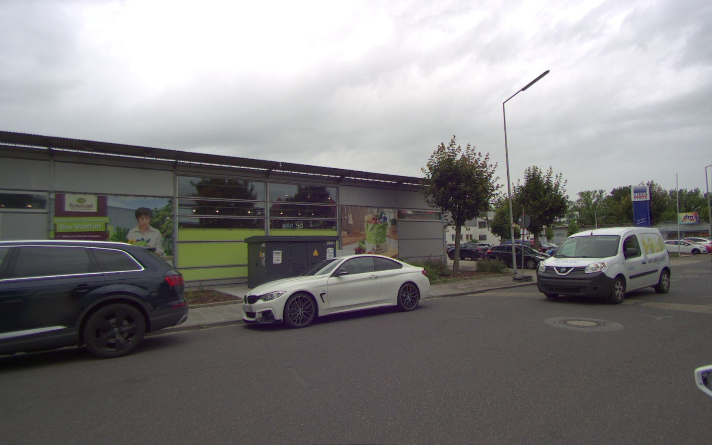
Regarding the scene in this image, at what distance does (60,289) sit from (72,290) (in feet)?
0.42

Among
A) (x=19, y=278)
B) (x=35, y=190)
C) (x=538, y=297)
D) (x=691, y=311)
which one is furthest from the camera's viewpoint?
(x=35, y=190)

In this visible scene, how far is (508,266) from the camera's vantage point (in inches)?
852

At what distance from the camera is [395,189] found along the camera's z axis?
2086cm

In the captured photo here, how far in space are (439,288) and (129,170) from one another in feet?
39.8

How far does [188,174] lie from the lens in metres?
15.4

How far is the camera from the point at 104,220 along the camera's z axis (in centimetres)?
1306

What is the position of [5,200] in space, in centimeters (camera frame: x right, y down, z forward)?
(-1128, -76, 1166)

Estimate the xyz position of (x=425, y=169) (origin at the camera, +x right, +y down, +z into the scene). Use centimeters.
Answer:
(331, -266, 1814)

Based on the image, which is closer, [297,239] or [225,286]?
[297,239]

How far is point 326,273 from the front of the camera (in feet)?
25.2

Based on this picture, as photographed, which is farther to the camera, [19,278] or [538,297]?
[538,297]

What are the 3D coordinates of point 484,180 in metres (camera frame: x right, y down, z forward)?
(6.11, -2.09, 17.81)

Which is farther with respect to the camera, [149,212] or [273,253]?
[149,212]

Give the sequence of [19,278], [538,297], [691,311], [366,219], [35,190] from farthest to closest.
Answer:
[366,219] > [35,190] > [538,297] > [691,311] > [19,278]

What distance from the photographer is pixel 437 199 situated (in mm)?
18135

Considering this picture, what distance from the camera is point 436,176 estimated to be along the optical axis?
1801 centimetres

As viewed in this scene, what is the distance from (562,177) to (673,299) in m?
17.5

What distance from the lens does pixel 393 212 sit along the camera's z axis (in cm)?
2047

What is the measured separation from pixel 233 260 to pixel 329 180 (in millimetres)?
5973

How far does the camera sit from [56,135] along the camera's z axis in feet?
40.9

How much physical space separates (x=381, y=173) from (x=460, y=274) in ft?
20.8

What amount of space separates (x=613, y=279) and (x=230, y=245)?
44.0ft
